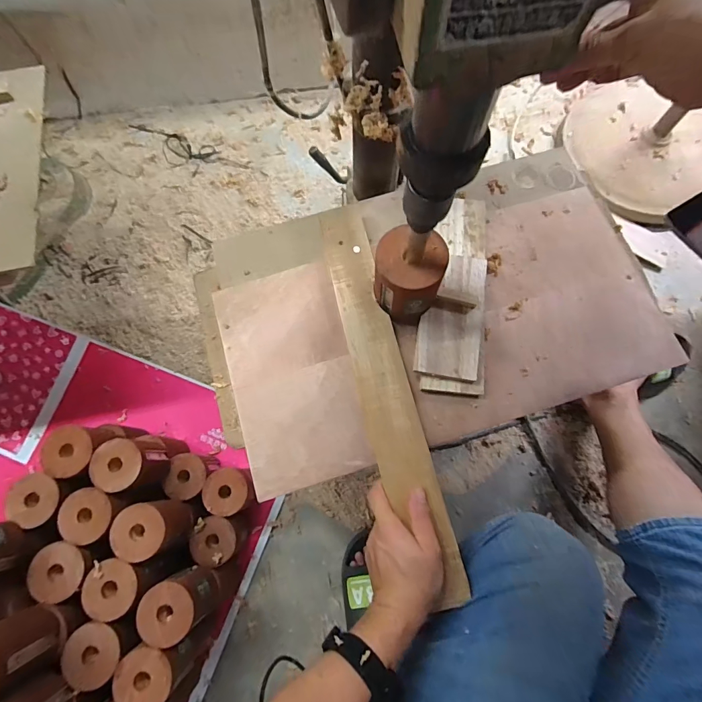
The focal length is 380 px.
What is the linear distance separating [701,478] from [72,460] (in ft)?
3.63

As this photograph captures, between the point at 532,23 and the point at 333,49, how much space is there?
31.5 centimetres

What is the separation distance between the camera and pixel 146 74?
0.94 m

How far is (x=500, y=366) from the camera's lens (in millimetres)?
476

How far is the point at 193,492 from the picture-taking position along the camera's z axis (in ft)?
2.21

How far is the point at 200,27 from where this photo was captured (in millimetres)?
883

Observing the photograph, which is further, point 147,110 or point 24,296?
point 147,110

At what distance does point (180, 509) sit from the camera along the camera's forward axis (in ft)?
2.18

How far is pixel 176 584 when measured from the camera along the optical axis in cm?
54.5

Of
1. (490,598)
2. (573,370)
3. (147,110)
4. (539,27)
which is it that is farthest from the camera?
(147,110)

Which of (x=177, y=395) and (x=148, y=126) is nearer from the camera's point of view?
(x=177, y=395)

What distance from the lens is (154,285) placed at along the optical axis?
870 millimetres

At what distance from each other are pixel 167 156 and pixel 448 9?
1028mm

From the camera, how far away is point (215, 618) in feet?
2.28

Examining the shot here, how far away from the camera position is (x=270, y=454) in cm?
45.5

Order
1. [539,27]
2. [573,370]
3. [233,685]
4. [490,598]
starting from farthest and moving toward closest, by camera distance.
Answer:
1. [233,685]
2. [573,370]
3. [490,598]
4. [539,27]

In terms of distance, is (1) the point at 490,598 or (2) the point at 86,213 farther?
(2) the point at 86,213

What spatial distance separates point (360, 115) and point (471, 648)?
1.884 feet

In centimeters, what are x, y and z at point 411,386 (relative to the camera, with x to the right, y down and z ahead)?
(7.4, 4.4, 46.9)

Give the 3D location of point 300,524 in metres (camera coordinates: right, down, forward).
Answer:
(-0.099, 0.338, 0.745)

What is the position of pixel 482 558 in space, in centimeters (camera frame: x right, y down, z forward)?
(14.7, 23.0, 42.5)

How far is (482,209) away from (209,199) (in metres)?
0.70

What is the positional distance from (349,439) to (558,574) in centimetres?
24.9
